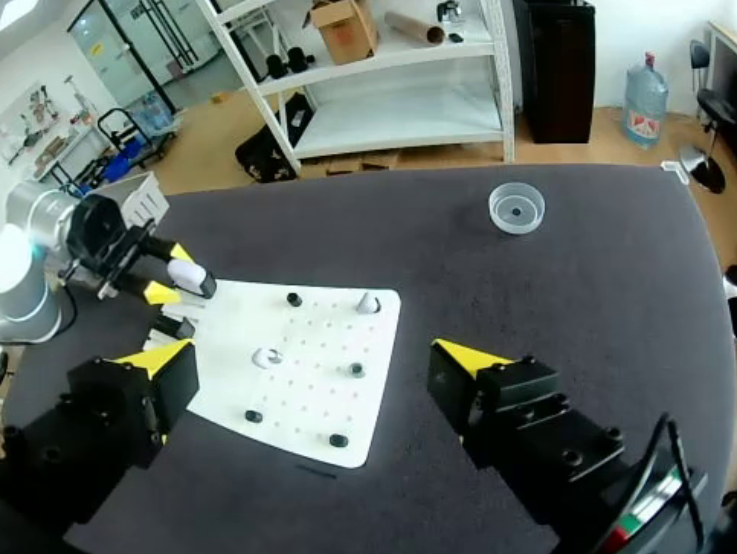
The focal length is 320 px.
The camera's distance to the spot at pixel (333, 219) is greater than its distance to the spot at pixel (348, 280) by 0.05 m.
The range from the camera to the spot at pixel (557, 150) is 1.30 m.
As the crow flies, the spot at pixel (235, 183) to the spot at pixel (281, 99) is 0.64 m.
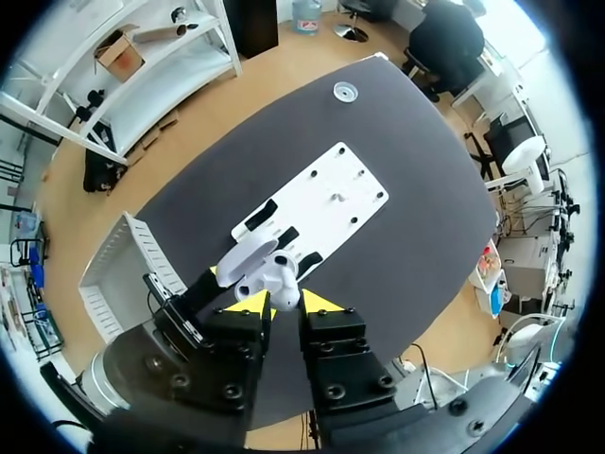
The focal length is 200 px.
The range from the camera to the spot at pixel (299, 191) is 0.38 m.
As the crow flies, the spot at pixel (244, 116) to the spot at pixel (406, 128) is 1.07 m.
